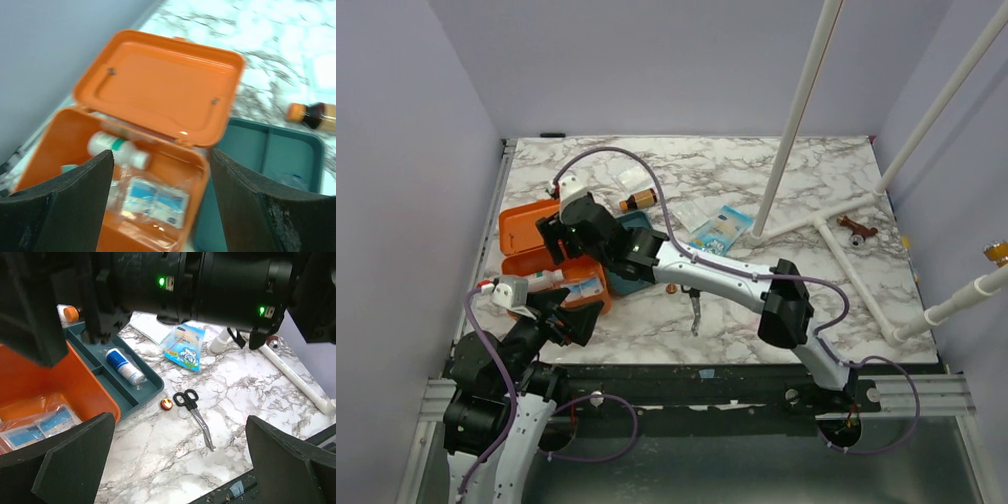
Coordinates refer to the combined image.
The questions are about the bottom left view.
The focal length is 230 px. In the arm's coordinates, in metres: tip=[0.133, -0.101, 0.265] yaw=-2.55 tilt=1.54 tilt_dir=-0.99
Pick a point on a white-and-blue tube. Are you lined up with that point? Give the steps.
White-and-blue tube: at (125, 366)
Where the gripper would land, going straight down: (111, 503)
Offset right in the picture ~ -0.026 m (as if seen from straight overhead; perspective puts the point's pixel right of the landing spot)
Offset up in the picture ~ 0.239 m
Picture right, in the arm's axes = (cos(yaw), sin(yaw)) = (cos(-2.55), sin(-2.55)) = (-0.830, -0.558)
Picture up, in the arm's axes = (-sin(yaw), cos(yaw)) = (0.558, -0.830)
Move = offset right * picture right + offset up * picture up = -0.026 * (-0.830, -0.558) + 0.239 * (0.558, -0.830) = (0.155, -0.184) m
Target = tip + move = (0.133, -0.101) + (0.155, -0.184) = (0.288, -0.285) m
Length of the move = sqrt(0.155**2 + (-0.184)**2) = 0.241 m
Lined up (within 0.02 m)? 0.241 >= 0.02, so no
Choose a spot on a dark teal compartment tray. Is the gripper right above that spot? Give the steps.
Dark teal compartment tray: at (119, 392)
Where the gripper would land, going straight down: (111, 503)
Offset right in the picture ~ -0.024 m (as if seen from straight overhead; perspective puts the point's pixel right of the landing spot)
Offset up in the picture ~ 0.193 m
Picture right, in the arm's axes = (cos(yaw), sin(yaw)) = (cos(-2.55), sin(-2.55)) = (-0.830, -0.558)
Picture up, in the arm's axes = (-sin(yaw), cos(yaw)) = (0.558, -0.830)
Move = offset right * picture right + offset up * picture up = -0.024 * (-0.830, -0.558) + 0.193 * (0.558, -0.830) = (0.128, -0.147) m
Target = tip + move = (0.133, -0.101) + (0.128, -0.147) = (0.261, -0.248) m
Length of the move = sqrt(0.128**2 + (-0.147)**2) = 0.195 m
Lined up (within 0.02 m)? 0.195 >= 0.02, so no
